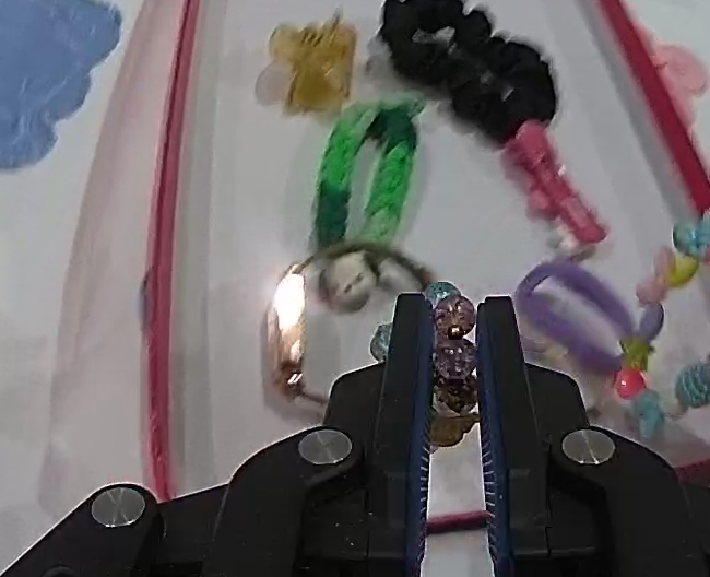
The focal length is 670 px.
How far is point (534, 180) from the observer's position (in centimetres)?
26.5

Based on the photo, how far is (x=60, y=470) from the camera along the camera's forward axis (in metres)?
0.194

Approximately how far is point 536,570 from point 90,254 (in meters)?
0.199

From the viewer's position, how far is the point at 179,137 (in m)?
0.248

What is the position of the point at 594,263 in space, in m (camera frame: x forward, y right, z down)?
(0.257, 0.095, -0.008)

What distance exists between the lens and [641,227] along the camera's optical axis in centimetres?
26.9

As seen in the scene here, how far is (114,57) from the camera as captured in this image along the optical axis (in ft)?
0.866

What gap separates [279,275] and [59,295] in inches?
3.11

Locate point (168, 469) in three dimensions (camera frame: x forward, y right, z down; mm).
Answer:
(188, -55, 54)

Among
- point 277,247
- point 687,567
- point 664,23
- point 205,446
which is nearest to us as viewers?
point 687,567

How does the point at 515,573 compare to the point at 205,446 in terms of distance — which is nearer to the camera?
the point at 515,573

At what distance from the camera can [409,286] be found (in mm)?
243

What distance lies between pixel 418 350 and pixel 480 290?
0.486 ft

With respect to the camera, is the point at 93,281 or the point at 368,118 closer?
the point at 93,281

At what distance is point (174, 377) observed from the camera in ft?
0.693

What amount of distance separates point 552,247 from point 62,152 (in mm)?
196

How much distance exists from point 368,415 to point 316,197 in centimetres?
16.4

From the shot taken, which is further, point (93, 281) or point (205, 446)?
point (93, 281)

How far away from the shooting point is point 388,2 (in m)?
0.279

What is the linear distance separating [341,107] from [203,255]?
0.285ft

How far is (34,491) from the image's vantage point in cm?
18.7

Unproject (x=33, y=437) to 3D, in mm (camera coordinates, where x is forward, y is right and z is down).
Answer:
(196, -103, 52)

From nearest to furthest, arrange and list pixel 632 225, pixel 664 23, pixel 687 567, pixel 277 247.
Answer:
pixel 687 567, pixel 277 247, pixel 632 225, pixel 664 23
